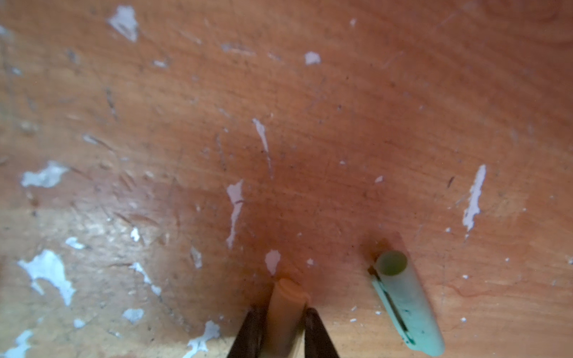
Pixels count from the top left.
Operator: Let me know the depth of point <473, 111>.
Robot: 94 millimeters
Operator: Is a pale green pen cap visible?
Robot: yes
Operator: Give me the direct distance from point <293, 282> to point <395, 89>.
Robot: 76 millimeters
